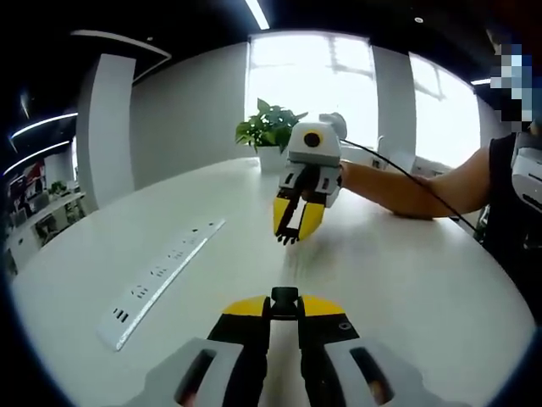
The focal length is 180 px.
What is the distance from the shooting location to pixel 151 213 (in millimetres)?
383

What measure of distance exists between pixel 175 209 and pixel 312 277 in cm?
37.4

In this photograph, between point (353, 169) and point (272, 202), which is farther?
point (272, 202)

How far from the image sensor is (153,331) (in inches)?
4.41

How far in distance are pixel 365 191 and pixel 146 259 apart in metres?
0.41

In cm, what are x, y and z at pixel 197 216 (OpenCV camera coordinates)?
(-17.7, 0.7, 36.3)

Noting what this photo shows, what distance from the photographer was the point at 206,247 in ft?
0.85

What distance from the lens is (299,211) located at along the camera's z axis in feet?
1.27

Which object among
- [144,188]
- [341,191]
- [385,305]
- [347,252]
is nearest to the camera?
[385,305]

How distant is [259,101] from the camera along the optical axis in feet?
2.57

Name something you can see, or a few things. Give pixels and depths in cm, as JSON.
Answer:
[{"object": "white table", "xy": [406, 288], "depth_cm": 16.3}]

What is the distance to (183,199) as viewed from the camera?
1.574 ft

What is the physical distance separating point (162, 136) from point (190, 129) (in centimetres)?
58.0

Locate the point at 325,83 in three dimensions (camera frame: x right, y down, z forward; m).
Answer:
(0.603, -1.698, 1.845)

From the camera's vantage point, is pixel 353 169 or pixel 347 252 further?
pixel 353 169

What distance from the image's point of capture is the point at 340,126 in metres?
0.24

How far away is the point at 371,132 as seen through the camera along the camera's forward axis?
1.97 meters

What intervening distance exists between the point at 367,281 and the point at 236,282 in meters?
0.15
